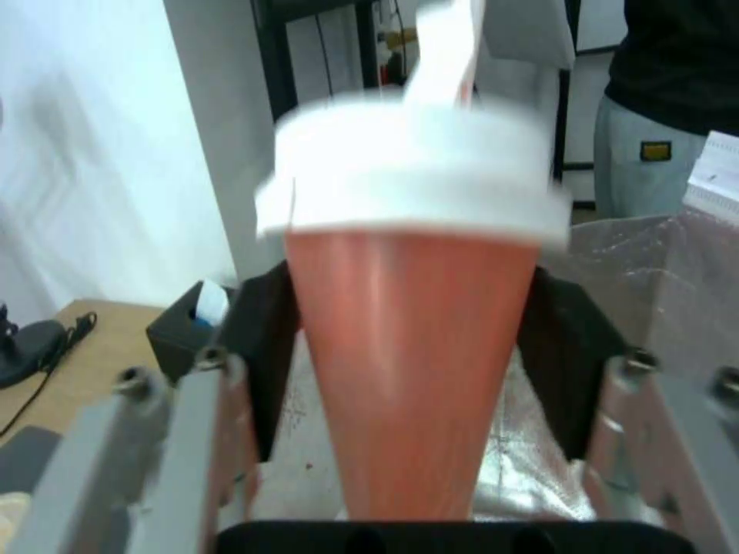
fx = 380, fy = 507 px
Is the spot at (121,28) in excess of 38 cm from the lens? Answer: Yes
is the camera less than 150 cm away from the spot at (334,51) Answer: Yes
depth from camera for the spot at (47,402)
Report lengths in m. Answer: 0.689 m
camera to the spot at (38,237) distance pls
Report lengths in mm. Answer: 934 mm
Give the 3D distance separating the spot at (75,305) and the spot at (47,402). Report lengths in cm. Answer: 31.5 cm
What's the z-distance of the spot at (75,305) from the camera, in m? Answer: 0.943 m
